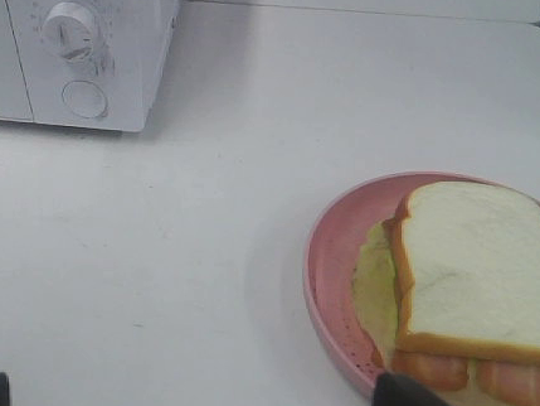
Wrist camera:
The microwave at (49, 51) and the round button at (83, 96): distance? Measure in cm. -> Roughly 4 cm.
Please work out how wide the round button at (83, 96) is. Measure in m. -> Roughly 0.03 m.
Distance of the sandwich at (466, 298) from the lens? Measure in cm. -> Roughly 38 cm.
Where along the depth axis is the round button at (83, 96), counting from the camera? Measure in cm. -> Roughly 50 cm.
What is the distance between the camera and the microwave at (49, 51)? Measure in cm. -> Roughly 47 cm.
